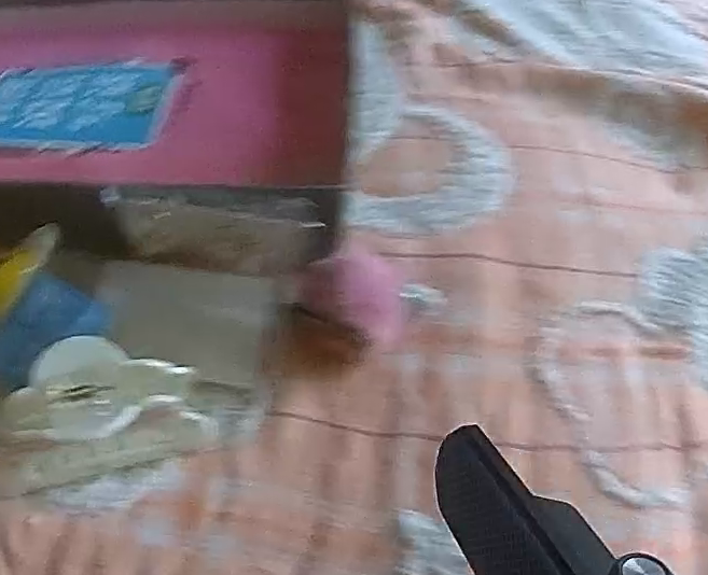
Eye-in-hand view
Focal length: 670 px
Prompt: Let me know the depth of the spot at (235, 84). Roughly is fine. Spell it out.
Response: Thirty-five centimetres

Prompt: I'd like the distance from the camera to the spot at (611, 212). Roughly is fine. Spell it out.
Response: Thirty centimetres

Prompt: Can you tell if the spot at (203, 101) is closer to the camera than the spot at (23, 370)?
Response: No

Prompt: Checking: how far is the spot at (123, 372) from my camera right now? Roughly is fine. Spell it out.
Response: Twenty centimetres

